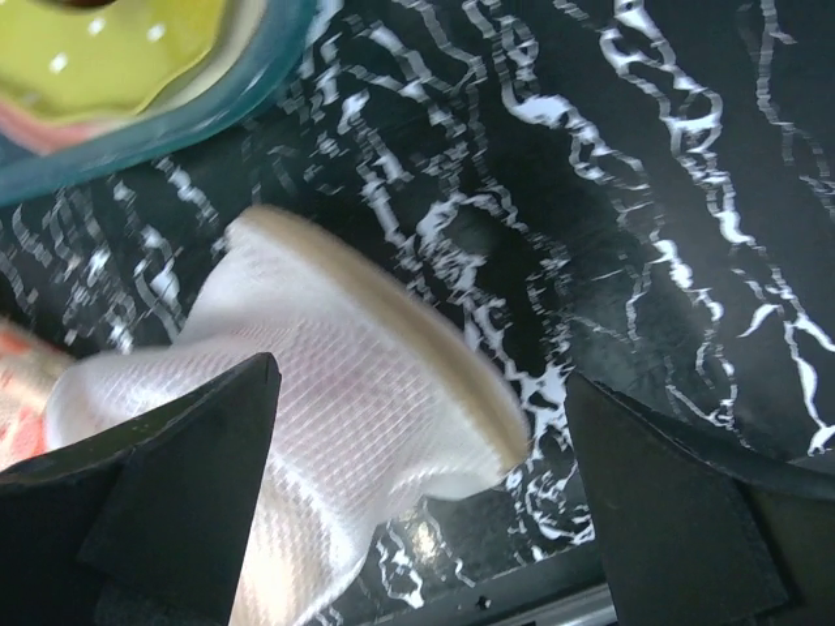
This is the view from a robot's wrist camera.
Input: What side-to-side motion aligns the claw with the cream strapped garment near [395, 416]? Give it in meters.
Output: About 0.008 metres left, I think.
